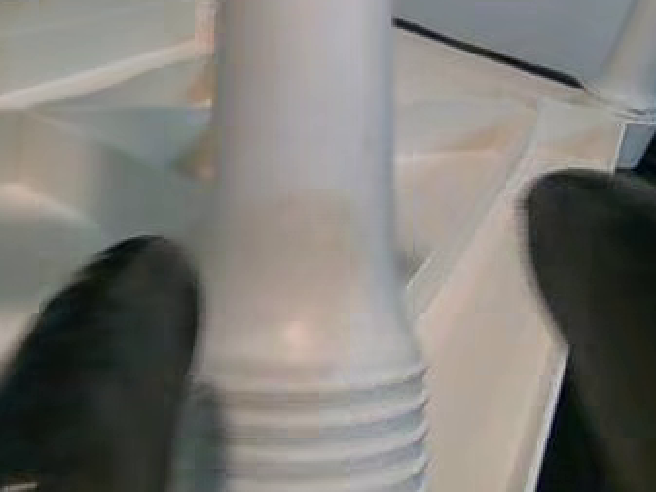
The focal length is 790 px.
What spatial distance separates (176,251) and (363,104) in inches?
1.51

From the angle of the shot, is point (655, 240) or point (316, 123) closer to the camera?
point (655, 240)

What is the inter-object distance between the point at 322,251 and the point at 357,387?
1.9 centimetres

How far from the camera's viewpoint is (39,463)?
62 millimetres

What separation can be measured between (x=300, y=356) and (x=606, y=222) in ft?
0.146

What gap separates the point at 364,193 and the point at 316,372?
1.04 inches

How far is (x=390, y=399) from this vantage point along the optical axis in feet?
0.367

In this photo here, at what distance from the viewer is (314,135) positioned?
113mm

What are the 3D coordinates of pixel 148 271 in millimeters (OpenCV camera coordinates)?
(-20, 3, 88)

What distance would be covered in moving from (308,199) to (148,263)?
0.031m

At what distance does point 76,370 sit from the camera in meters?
0.069

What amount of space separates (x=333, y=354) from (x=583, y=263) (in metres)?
0.038

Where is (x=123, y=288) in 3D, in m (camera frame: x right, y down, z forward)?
(-0.021, 0.004, 0.083)

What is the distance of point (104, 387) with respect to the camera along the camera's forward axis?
0.225 feet

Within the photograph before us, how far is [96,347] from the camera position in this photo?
2.85 inches

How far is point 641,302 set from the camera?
0.076 meters

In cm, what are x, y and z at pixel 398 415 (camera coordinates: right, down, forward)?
(0.9, 2.3, 11.3)

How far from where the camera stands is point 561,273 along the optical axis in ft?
0.296

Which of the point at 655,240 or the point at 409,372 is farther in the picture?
the point at 409,372

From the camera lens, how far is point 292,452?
107 millimetres
